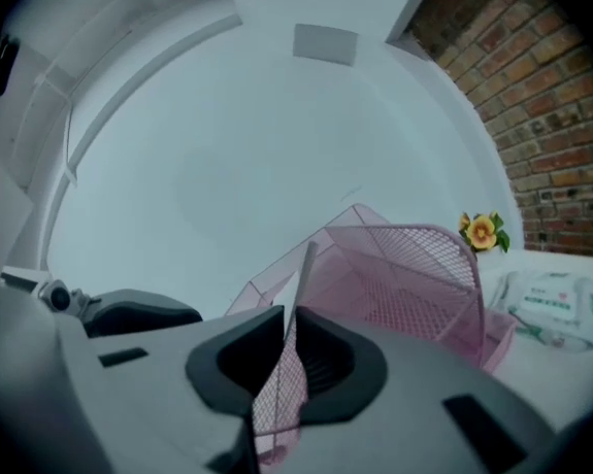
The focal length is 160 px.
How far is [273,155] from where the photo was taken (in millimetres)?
395

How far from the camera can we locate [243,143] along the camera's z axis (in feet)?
1.280

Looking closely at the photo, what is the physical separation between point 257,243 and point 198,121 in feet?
1.453

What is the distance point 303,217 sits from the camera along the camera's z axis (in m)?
0.407

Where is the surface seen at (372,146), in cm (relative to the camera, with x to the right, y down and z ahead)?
(23.1, -27.2, 40.2)

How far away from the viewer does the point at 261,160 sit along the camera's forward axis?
15.54 inches

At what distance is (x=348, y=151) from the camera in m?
0.401

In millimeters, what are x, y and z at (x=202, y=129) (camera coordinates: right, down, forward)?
(-293, -334, 382)

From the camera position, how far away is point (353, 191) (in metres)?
0.407

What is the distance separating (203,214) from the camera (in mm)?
398

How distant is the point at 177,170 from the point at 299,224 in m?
0.408

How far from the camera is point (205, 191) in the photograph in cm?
39.4

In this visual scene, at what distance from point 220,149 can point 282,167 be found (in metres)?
0.193

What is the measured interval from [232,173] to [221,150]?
0.084 metres

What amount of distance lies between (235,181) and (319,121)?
303 millimetres

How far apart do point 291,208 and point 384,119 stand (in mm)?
436

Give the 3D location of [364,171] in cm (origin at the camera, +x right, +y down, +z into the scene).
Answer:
(19.6, -18.8, 40.5)

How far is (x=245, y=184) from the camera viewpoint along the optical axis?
397mm

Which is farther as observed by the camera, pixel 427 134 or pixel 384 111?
pixel 384 111
